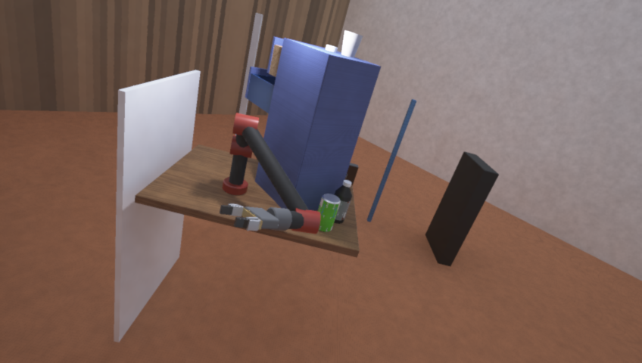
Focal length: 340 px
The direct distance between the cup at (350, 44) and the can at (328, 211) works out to 0.57 m.
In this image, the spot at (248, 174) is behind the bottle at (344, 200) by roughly 0.22 m.
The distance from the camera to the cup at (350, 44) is 1.14 m.
